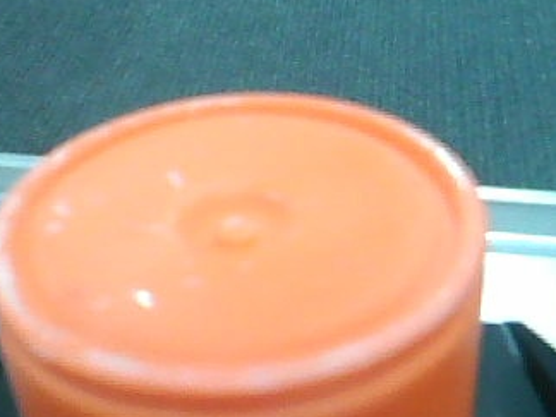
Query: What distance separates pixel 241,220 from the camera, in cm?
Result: About 7.8 cm.
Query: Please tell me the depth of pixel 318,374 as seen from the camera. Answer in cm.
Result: About 6.5 cm.
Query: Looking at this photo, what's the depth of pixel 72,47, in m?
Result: About 0.244 m.
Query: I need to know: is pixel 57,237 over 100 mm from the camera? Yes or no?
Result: No.
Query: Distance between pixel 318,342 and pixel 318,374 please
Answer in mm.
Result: About 3 mm.
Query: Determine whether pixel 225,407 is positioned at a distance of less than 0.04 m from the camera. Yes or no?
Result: No.
